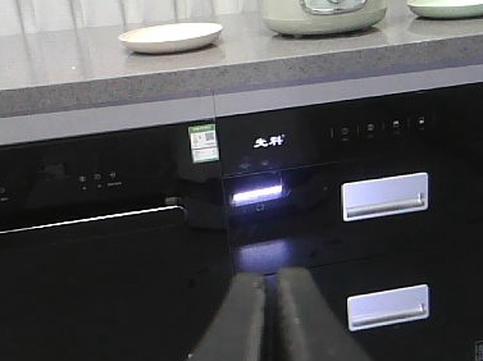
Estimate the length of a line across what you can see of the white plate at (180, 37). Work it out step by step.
True size: about 17.6 cm
Edge pixels: (122, 42), (219, 34)
Apparent size = sqrt((219 - 122)^2 + (42 - 34)^2) = 97 px
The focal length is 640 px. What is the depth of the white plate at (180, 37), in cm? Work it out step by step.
Depth = focal length * true size / apparent size = 640 * 17.6 / 97 = 116.1 cm
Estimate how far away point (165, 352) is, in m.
1.194
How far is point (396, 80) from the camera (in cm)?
109.2
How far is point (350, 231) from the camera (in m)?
1.185
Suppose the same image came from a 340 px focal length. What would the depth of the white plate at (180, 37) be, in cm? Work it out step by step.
Depth = focal length * true size / apparent size = 340 * 17.6 / 97 = 61.7 cm
